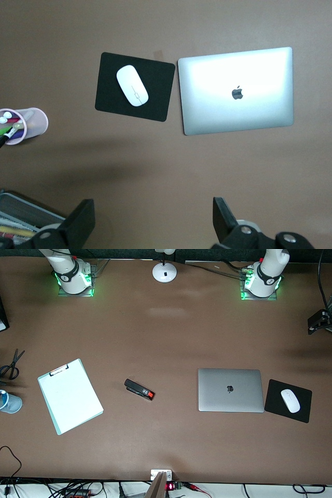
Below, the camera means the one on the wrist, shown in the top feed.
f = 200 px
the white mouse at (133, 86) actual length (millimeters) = 111
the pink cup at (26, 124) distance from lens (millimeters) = 496
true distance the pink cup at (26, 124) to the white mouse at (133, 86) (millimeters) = 282
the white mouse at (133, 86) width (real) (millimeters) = 57
